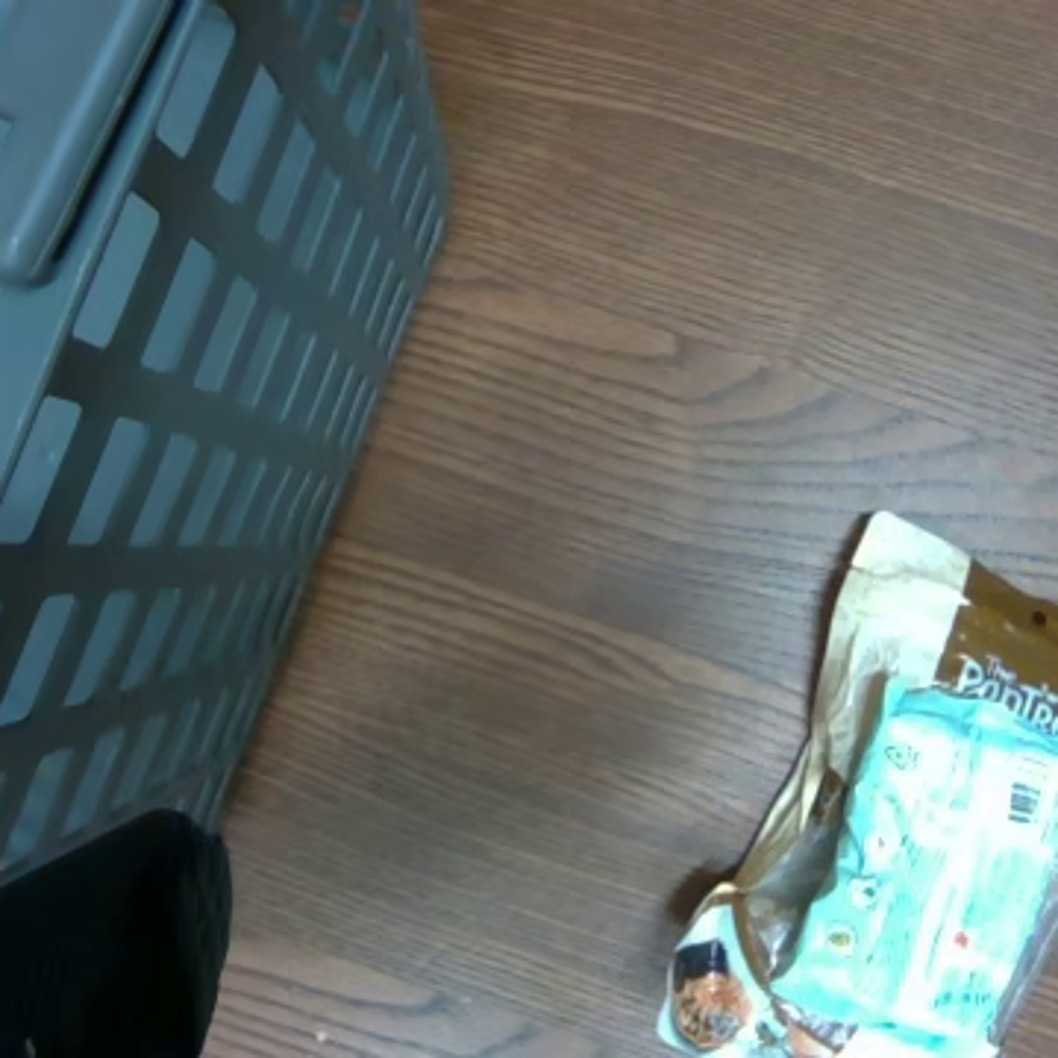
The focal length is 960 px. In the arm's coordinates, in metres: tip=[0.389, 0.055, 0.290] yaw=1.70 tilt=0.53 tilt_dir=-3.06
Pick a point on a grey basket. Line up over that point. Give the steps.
Grey basket: pixel (119, 339)
Where the gripper would land: (642, 666)
Offset right in the picture ≈ -0.099 m
Offset up in the picture ≈ 0.074 m
Picture right, in the arm's axes = (cos(yaw), sin(yaw)) = (cos(1.70), sin(1.70)) = (-0.129, 0.992)
Picture up, in the arm's axes = (-sin(yaw), cos(yaw)) = (-0.992, -0.129)
Move = offset right × picture right + offset up × picture up = -0.099 × (-0.129, 0.992) + 0.074 × (-0.992, -0.129) = (-0.061, -0.108) m
Target = tip + move = (0.389, 0.055) + (-0.061, -0.108) = (0.328, -0.053) m
Distance to move = √((-0.061)² + (-0.108)²) = 0.124 m
Lined up before moving (within 0.02 m)? 0.124 ≥ 0.02, so no
